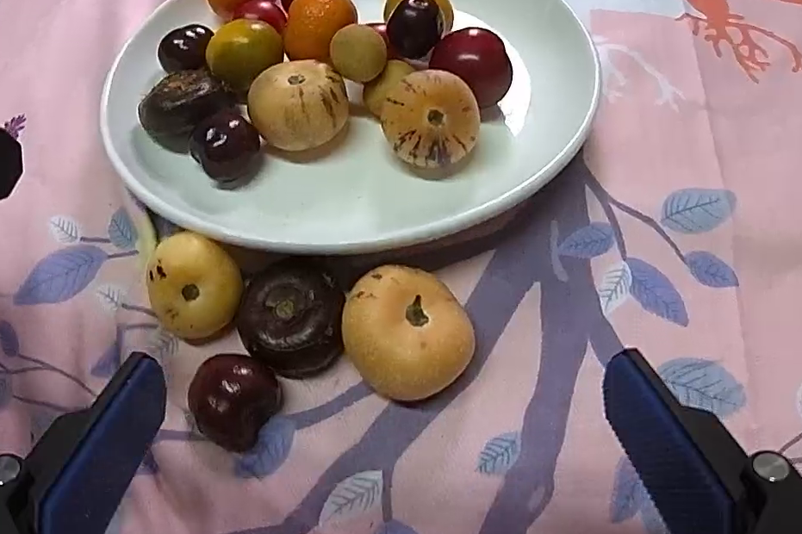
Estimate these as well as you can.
If objects are stored in an array ordered by image column, with index 0 at the left, which gets index 0: the dark red plum or the larger yellow fruit located at (408, 333)?
the dark red plum

Does moving the larger yellow fruit located at (408, 333) a short way to the right in the image take it farther from the dark red plum?
yes

